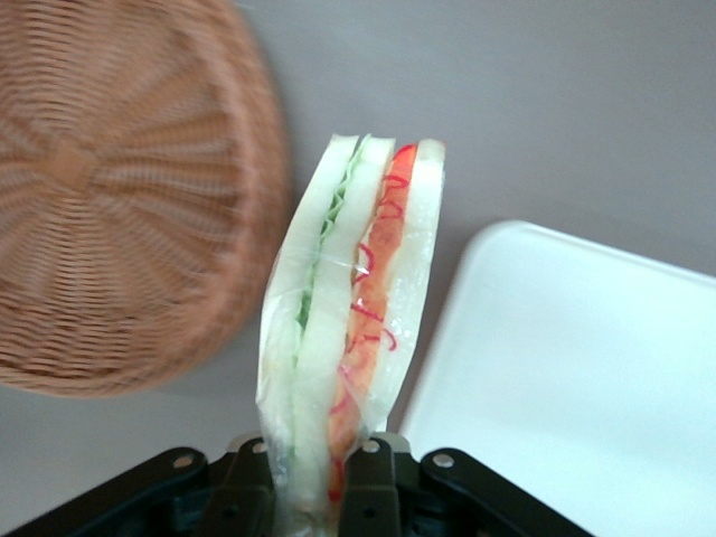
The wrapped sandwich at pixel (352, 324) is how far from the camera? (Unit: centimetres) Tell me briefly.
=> The wrapped sandwich at pixel (352, 324) is at a depth of 12.3 cm.
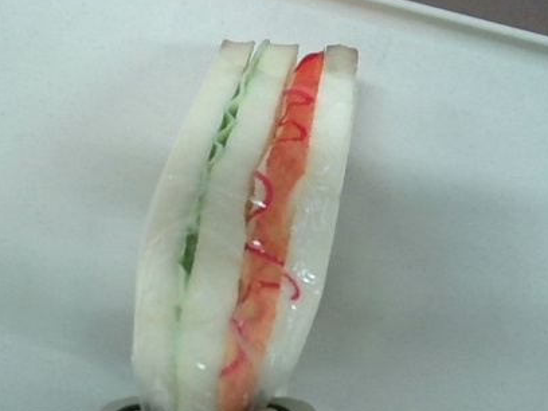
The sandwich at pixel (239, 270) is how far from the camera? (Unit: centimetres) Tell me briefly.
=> The sandwich at pixel (239, 270) is at a depth of 12.3 cm.
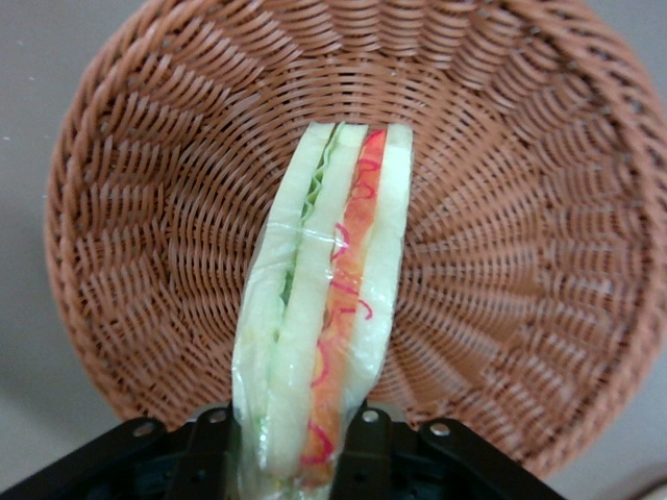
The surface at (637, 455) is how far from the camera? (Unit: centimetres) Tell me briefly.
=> The surface at (637, 455) is at a depth of 27.3 cm.
